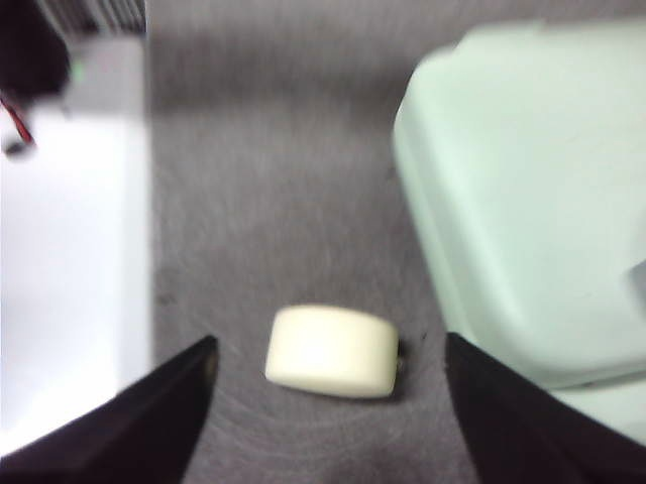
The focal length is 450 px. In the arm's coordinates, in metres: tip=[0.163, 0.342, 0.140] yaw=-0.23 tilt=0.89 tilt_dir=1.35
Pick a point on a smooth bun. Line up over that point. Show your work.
Smooth bun: pixel (332, 352)
Going straight down, the gripper lands at: (330, 418)
Offset right in the picture: about 0.000 m
Offset up in the picture: about 0.022 m
Picture right, in the arm's axes = (cos(yaw), sin(yaw)) = (cos(-0.23), sin(-0.23)) = (0.974, -0.228)
Picture up, in the arm's axes = (-sin(yaw), cos(yaw)) = (0.228, 0.974)
Move = offset right * picture right + offset up * picture up = 0.000 * (0.974, -0.228) + 0.022 * (0.228, 0.974) = (0.005, 0.021) m
New position = tip + move = (0.163, 0.342) + (0.005, 0.021) = (0.168, 0.363) m
Distance to move = sqrt(0.005^2 + 0.021^2) = 0.022 m
Lined up already (within 0.02 m)? 0.022 >= 0.02, so no
